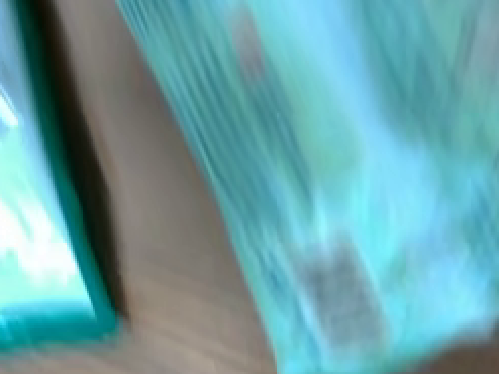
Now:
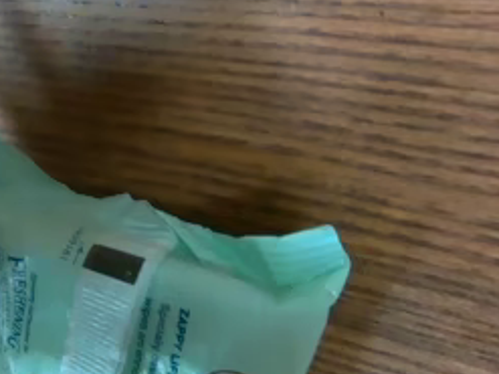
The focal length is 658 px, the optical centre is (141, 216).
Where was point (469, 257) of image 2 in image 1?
out of view
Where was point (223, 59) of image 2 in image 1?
out of view
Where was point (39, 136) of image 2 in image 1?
out of view
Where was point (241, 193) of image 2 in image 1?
out of view
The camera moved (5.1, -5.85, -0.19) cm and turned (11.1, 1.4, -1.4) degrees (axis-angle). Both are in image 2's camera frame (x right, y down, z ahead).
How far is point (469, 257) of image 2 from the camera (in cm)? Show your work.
In image 1: out of view, so can't triangulate
Depth ~ 11.0 cm
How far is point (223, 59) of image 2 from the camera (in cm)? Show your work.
In image 1: out of view, so can't triangulate
Depth ~ 12.9 cm
